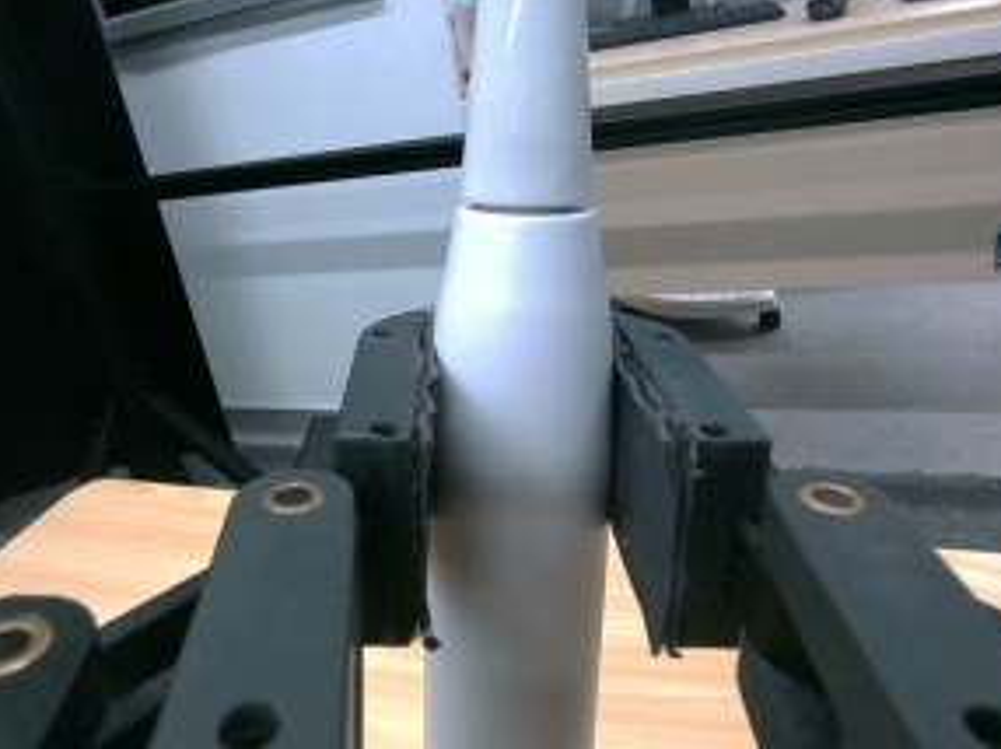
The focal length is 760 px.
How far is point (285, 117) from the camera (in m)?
1.479
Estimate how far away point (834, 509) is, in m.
0.069
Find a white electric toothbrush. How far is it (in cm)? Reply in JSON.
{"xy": [516, 435], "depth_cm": 9.1}
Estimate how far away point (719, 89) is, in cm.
115.4
